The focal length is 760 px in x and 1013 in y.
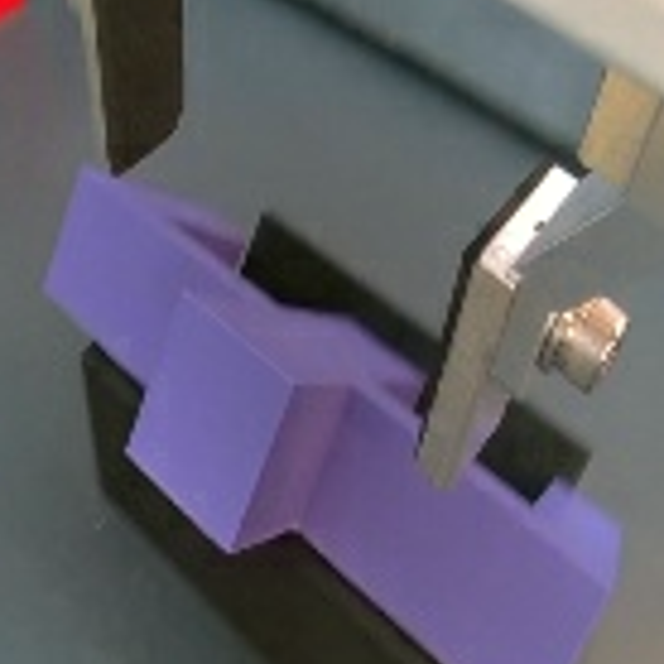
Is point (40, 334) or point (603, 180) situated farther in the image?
point (40, 334)

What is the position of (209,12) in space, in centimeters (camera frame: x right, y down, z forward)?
(-6.6, -12.7, 40.7)

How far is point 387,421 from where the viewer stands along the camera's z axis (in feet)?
0.570

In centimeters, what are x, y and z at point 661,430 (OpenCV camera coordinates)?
(11.7, 2.7, 28.5)

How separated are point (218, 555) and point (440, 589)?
0.215 ft

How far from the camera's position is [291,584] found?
185mm

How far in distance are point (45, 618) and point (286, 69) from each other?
0.244m

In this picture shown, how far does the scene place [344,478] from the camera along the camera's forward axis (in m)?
0.178

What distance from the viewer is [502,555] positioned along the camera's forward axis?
16.4cm

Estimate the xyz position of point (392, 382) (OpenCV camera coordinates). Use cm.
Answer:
(1.6, 1.1, 20.8)

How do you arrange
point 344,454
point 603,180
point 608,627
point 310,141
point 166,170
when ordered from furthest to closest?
point 310,141 > point 166,170 > point 608,627 > point 344,454 > point 603,180

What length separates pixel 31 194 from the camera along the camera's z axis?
1.022 feet

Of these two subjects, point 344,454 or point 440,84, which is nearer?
point 344,454

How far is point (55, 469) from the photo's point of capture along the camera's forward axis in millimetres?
239

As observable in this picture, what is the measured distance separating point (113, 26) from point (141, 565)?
0.125 m

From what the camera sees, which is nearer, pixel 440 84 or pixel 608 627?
pixel 608 627

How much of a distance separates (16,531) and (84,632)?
3.6 cm

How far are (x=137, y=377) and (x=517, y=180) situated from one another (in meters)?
0.213

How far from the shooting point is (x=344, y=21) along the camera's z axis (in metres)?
0.406

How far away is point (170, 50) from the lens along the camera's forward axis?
0.168 meters

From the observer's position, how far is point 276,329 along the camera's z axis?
17.4cm

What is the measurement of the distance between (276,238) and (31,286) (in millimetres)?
101

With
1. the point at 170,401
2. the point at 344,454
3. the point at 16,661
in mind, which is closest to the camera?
the point at 170,401
